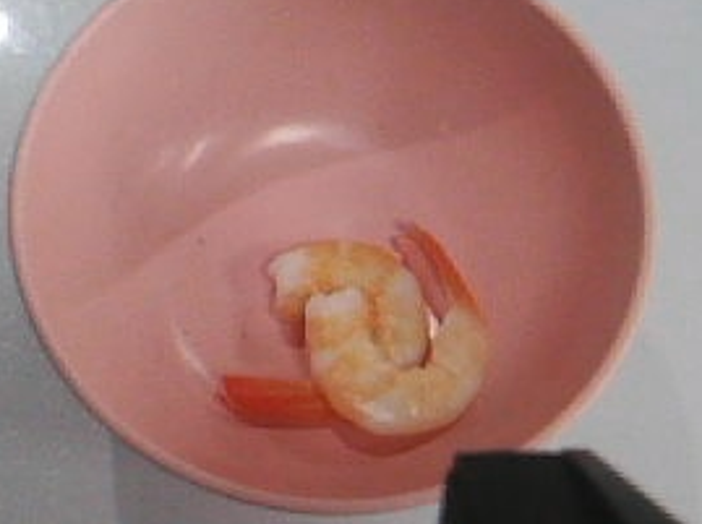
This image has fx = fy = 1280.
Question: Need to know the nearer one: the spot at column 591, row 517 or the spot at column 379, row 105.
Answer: spot at column 591, row 517

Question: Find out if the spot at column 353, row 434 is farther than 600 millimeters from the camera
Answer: No

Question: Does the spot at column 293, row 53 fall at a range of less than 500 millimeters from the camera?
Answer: Yes

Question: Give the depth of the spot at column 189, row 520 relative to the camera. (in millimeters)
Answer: 306

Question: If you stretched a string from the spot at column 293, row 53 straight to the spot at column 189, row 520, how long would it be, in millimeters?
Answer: 116

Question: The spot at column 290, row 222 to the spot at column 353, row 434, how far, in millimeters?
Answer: 58

